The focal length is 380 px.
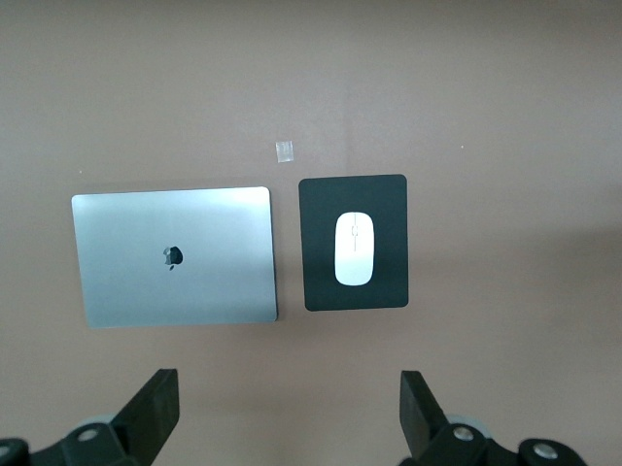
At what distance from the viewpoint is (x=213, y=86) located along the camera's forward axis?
0.55m

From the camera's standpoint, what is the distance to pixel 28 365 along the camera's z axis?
0.62 m

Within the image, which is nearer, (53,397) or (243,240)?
(243,240)

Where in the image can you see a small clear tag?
[285,150]

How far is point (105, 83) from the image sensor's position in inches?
21.84

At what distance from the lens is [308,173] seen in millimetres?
569

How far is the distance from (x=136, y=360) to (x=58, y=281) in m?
0.18

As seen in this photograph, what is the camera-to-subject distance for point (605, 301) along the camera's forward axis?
23.22 inches

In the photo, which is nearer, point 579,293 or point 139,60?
point 139,60

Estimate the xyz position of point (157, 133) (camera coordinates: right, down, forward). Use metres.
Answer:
(-0.235, -0.156, 0.564)

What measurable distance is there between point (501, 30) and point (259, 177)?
1.345 ft

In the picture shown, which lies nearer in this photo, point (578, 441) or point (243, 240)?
point (243, 240)

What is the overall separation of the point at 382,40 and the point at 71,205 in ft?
1.75

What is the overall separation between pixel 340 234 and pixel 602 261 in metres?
0.41

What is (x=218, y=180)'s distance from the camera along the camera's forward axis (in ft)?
1.88

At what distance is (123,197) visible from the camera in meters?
0.57

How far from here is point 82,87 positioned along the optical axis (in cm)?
55.6

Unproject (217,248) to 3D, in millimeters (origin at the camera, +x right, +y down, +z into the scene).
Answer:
(-148, 17, 577)
